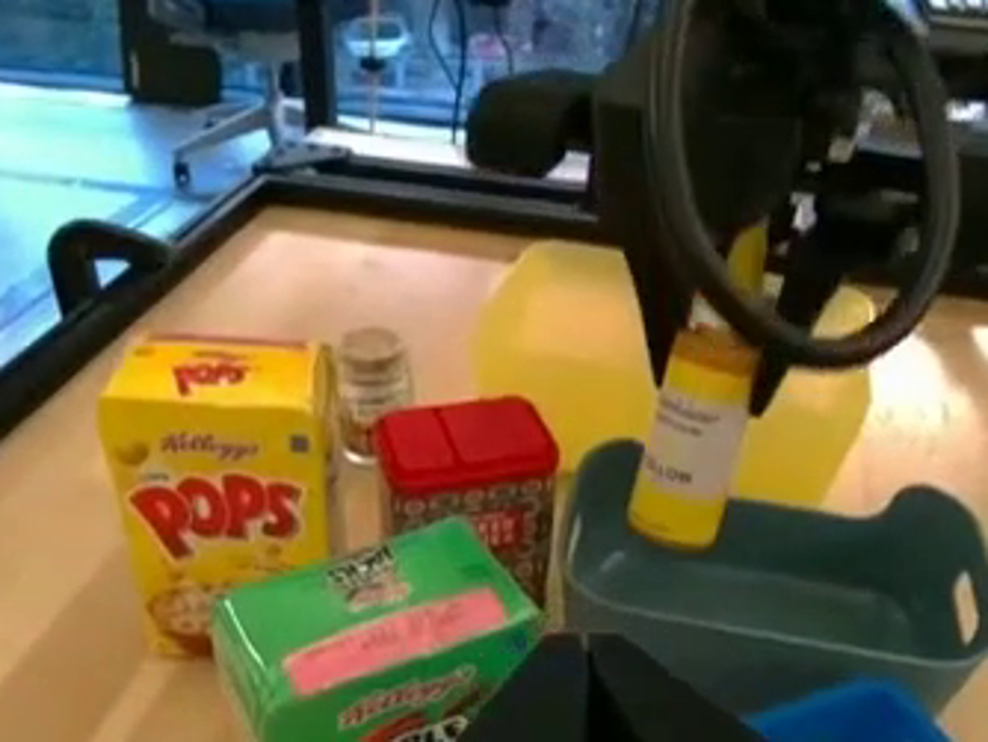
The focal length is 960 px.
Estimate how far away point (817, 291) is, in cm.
30.1
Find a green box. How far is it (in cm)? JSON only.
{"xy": [371, 645], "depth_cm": 22.2}
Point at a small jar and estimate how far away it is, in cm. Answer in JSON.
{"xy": [371, 353], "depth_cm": 45.2}
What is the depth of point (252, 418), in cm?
30.7
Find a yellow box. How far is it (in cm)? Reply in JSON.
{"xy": [214, 406], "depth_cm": 30.3}
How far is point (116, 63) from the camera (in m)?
3.562
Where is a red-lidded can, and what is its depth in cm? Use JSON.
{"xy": [468, 453], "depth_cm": 35.4}
